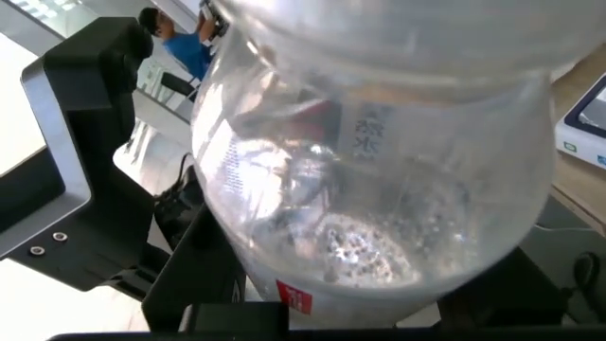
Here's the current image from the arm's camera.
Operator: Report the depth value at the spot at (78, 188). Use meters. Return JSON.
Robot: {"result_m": 0.169}
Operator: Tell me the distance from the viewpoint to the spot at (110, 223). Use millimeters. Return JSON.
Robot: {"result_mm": 198}
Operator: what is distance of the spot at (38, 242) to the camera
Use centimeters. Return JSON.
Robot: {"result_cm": 18.4}
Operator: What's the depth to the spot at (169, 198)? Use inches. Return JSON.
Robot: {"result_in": 21.2}
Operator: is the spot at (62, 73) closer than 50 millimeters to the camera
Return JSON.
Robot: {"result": false}
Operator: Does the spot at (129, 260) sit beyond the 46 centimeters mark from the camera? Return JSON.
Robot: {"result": false}
